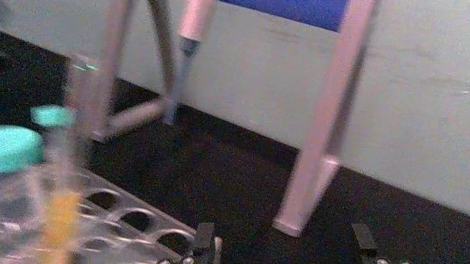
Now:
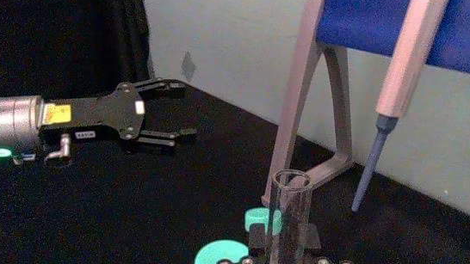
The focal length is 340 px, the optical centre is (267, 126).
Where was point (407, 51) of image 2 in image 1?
out of view
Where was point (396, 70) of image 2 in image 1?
[193, 0]
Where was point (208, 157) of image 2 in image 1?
[25, 99]
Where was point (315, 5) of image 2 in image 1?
out of view
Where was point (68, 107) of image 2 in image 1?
out of view
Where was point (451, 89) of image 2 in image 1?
[251, 34]
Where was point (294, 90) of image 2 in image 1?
[114, 23]
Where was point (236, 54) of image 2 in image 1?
out of view
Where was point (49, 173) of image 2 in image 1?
out of view
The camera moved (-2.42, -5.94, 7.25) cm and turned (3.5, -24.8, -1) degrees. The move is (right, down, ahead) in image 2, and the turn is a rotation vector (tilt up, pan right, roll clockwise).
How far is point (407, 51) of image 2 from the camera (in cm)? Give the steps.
Same point in image 1: out of view, so can't triangulate
Depth ≈ 26.2 cm
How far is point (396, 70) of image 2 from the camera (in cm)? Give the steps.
Same point in image 1: (193, 0)
Lens distortion: small
With the camera's turn undone = (193, 0) rotated by (-3.5, 24.8, 1) degrees = (345, 23)
Parallax in x = 345 - 396 = -51 px
Pixels from centre = 345 - 267 = 78 px
Depth = (focal length · move right - pixels from centre · move ahead) / parallax = (340 · (-2.42) - 78 · 7.25) / (-51) = (-822.8 - 565.5) / (-51) = -1388.3 / (-51) = 27.2 cm
